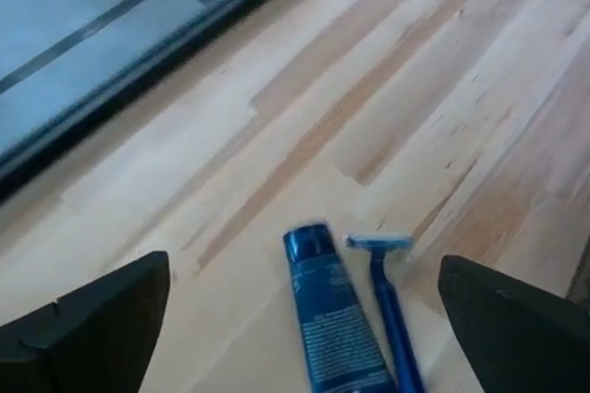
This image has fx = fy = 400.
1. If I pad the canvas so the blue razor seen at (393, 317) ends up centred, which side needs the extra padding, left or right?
right
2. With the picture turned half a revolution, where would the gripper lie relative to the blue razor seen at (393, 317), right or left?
right
